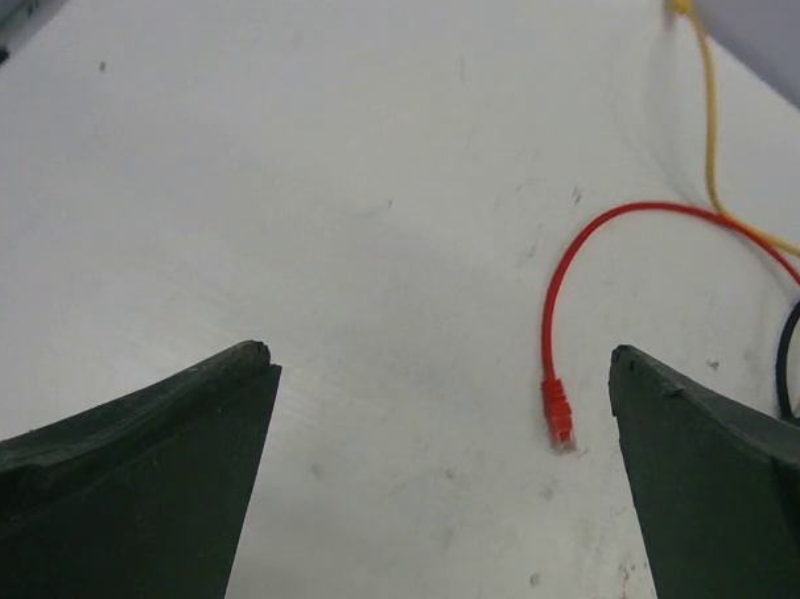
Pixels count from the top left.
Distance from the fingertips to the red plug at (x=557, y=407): 20.6 cm.
